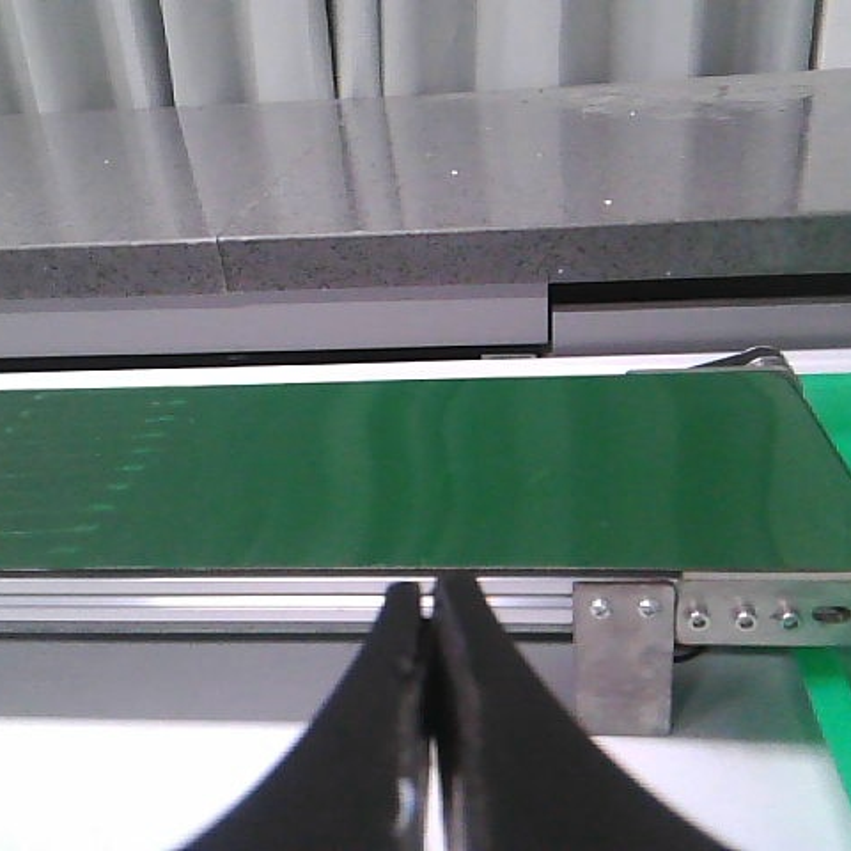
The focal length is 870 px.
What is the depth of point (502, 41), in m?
1.148
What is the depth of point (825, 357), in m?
0.579
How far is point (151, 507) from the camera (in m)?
0.347
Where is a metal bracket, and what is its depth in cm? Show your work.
Location: (624, 619)
Edges: (575, 657), (672, 657)
Size in pixels = 672 − 575 = 97 px
Real size ≈ 3.3 cm
Depth = focal length × real size / size in pixels = 870 × 3.3 / 97 = 29.6 cm
